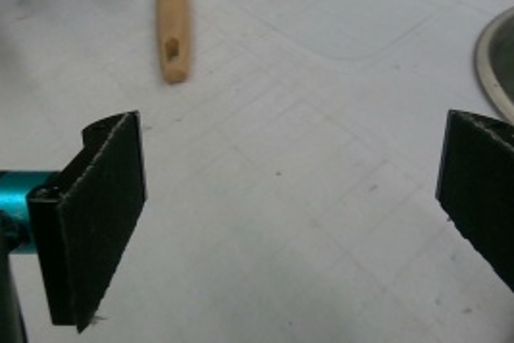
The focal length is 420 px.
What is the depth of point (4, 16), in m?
0.35
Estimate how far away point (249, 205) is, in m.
0.20
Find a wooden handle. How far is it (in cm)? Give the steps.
Location: (172, 0)
Endpoints: (159, 23), (190, 22)
Span in the image = sqrt((190 - 159)**2 + (23 - 22)**2) = 31 px
Real span ~ 2.1 cm
Distance = focal length * real span / span in the image = 420 * 2.1 / 31 = 28.5 cm
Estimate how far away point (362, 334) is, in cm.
15.2
